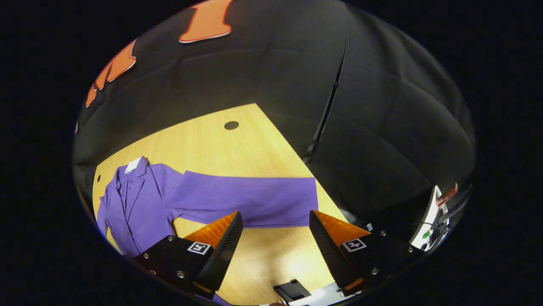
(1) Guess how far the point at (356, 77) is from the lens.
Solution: It's about 414 millimeters away.
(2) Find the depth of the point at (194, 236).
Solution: 79 millimeters.
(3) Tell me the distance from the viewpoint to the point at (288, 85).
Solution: I'd estimate 512 millimeters.
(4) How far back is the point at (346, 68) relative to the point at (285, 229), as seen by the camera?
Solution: The point at (346, 68) sits 179 millimeters further back.
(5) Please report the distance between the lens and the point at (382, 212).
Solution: Approximately 627 millimeters.
